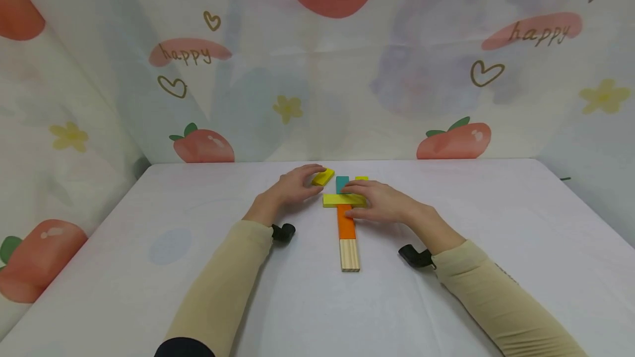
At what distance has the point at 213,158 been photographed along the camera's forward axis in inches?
25.26

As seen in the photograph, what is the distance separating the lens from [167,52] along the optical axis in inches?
17.50

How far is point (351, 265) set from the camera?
1.301ft

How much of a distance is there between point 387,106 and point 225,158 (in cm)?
42.3

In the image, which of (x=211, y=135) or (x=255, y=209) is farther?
(x=211, y=135)

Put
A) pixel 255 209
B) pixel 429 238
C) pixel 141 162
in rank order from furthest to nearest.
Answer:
pixel 141 162
pixel 255 209
pixel 429 238

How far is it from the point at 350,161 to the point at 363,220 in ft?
0.626

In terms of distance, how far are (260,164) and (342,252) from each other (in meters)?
0.341

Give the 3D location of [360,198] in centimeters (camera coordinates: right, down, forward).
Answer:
(11.6, 4.6, 50.6)

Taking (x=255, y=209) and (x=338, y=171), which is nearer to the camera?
(x=255, y=209)

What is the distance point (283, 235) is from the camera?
1.419ft

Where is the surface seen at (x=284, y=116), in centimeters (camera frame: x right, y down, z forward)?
(-4.7, -15.1, 52.6)

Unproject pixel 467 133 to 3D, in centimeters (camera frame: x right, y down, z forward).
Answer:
(36.4, -11.4, 53.9)

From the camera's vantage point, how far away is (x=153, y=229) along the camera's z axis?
490mm

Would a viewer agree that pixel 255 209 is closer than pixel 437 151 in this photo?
Yes

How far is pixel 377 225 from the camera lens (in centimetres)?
47.1

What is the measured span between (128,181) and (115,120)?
0.545ft

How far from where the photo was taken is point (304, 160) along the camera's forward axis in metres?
0.623

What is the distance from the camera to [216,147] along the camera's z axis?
616 mm

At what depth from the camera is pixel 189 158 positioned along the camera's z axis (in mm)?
647

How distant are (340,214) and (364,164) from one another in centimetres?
18.4

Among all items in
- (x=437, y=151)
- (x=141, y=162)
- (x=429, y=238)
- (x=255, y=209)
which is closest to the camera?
(x=429, y=238)

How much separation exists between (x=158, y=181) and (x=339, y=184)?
460 millimetres
